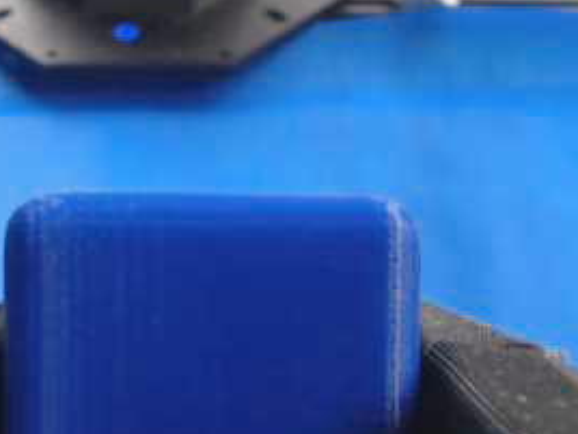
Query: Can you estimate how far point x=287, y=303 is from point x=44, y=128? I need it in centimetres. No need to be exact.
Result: It's about 49 centimetres.
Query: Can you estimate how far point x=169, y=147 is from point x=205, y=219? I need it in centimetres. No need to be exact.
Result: It's about 48 centimetres.
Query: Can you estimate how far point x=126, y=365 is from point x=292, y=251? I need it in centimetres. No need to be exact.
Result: It's about 2 centimetres.
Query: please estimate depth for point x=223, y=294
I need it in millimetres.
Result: Point x=223, y=294 sits about 120 millimetres away.
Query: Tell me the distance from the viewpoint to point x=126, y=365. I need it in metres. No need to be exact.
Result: That's 0.12 metres.
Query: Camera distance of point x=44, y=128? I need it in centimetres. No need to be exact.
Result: Estimated at 60 centimetres.
